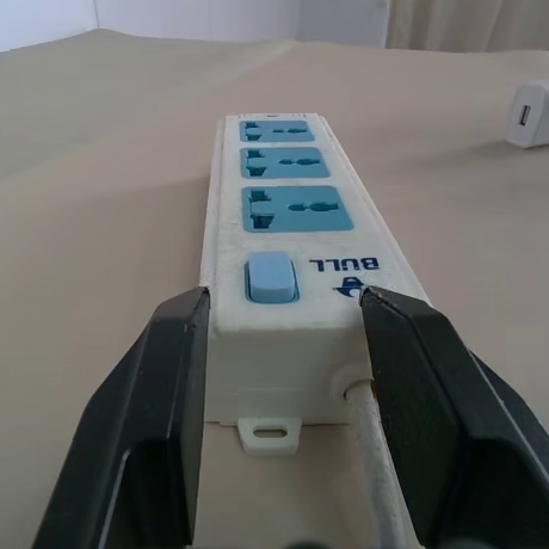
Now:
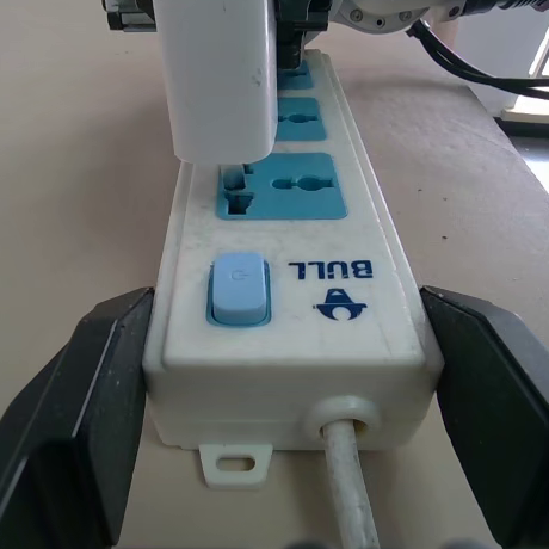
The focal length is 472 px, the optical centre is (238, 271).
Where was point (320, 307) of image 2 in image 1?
moved
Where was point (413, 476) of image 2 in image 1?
out of view
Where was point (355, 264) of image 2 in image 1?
moved
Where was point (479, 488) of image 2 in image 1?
on the gripper
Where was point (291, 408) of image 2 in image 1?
moved
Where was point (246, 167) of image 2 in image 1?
moved
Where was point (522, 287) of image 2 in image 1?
out of view
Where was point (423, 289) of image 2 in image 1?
on the gripper
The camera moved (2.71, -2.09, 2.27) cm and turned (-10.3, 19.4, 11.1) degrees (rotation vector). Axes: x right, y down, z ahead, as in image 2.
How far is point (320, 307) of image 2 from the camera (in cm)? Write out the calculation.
Match in image 1: it moved, so can't triangulate
Depth by eye ≈ 9.4 cm
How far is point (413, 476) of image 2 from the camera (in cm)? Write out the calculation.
Match in image 1: out of view, so can't triangulate
Depth by eye ≈ 10.1 cm
